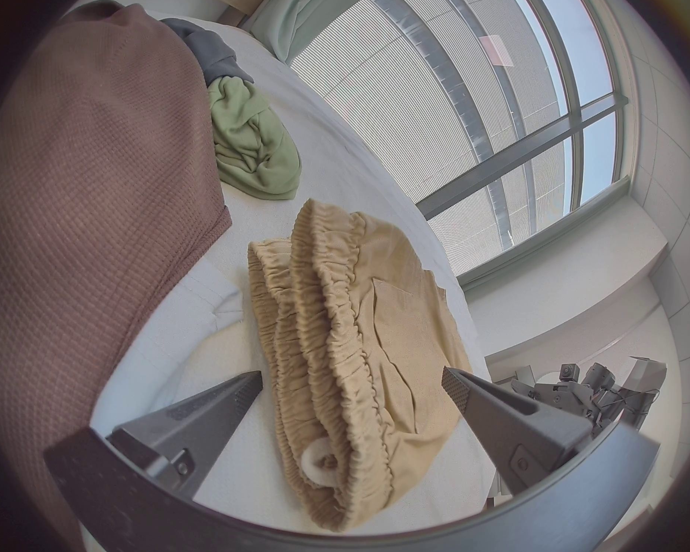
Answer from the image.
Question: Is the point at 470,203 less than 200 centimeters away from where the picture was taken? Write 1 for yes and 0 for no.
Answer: 1

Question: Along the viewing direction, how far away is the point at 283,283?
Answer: 0.087 meters

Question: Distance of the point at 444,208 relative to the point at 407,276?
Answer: 1.380 meters

